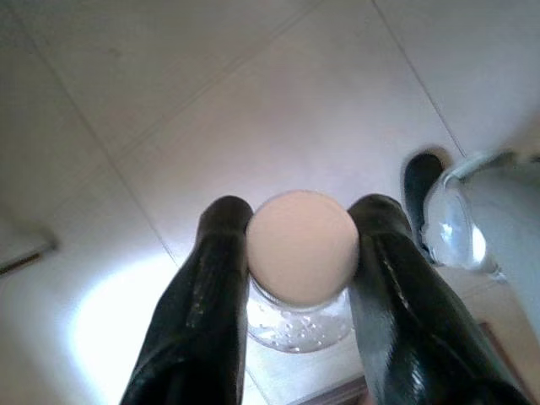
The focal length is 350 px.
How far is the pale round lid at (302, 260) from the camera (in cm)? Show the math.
Actual size ~ 2.9 cm
Edges: (302, 191), (302, 305)
Size in pixels = 305 - 191 = 114 px
Distance = focal length * actual size / size in pixels = 350 * 2.9 / 114 = 8.9 cm
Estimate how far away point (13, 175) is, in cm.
87.2
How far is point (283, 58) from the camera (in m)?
0.61
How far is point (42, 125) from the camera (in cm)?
83.3
